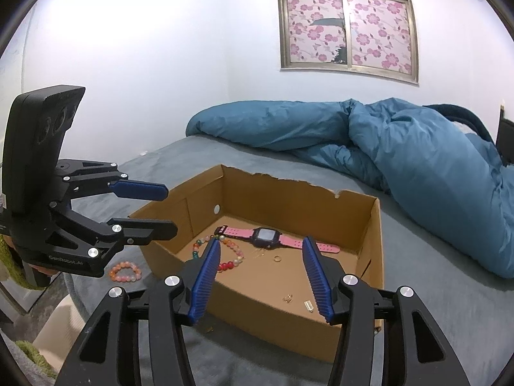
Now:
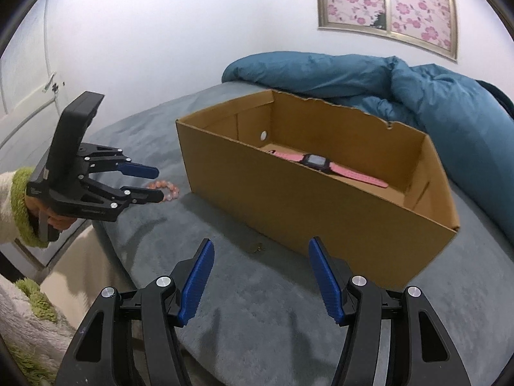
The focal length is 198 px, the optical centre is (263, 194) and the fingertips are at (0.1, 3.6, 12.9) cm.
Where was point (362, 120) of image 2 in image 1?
[309, 192]
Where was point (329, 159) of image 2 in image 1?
[279, 231]
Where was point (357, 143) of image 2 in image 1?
[306, 214]
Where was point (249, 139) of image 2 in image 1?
[201, 216]
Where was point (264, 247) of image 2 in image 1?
[216, 327]
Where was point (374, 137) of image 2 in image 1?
[323, 207]
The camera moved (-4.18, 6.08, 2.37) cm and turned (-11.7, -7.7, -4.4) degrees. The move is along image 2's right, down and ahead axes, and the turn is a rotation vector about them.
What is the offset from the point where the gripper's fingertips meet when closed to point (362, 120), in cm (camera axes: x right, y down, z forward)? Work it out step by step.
Match in image 1: (309, 192)
Lens distortion: too large to triangulate
Estimated depth ≈ 27.8 cm
Right of the camera ≈ 16.2 cm
Down from the camera ≈ -11.9 cm
From the fingertips = (right, down, depth) − fingertips = (16.2, -11.9, 27.8) − (0.1, 3.6, 12.9) = (16.1, -15.5, 14.9) cm
Is that point where the fingertips would close? no
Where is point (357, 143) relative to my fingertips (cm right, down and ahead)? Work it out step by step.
Match in image 1: (306, 214)
Lens distortion: too large to triangulate
Estimated depth ≈ 30.4 cm
Right of the camera ≈ 16.3 cm
Down from the camera ≈ -8.6 cm
From the fingertips = (right, down, depth) − fingertips = (16.3, -8.6, 30.4) − (0.1, 3.6, 12.9) = (16.2, -12.2, 17.5) cm
Is that point where the fingertips would close? no
